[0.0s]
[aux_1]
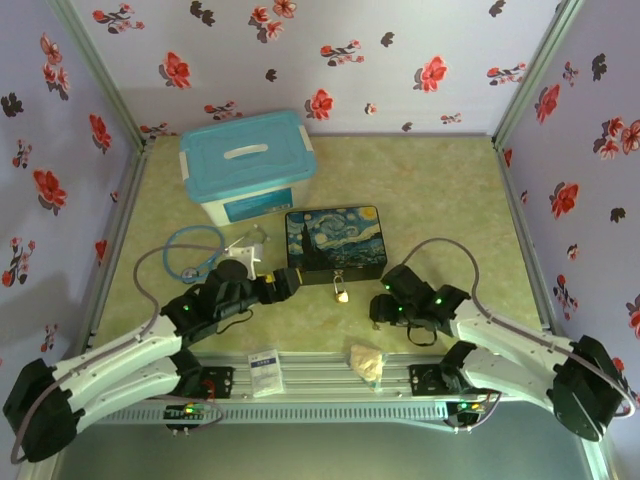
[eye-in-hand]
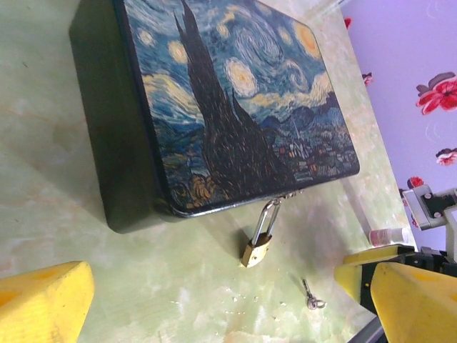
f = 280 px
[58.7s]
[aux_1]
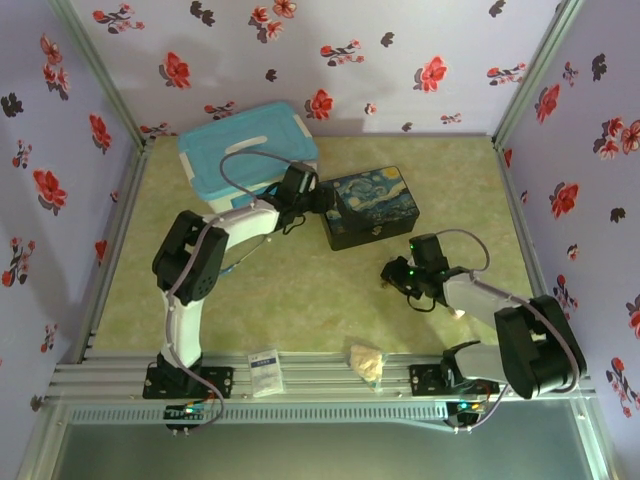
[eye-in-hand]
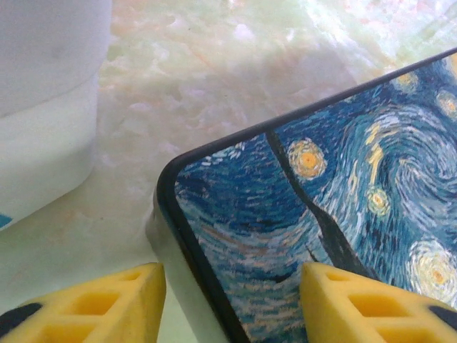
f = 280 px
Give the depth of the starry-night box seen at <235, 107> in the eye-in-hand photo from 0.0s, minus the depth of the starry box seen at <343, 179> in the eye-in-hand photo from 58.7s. 79mm
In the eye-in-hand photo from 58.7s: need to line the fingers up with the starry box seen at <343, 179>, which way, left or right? right
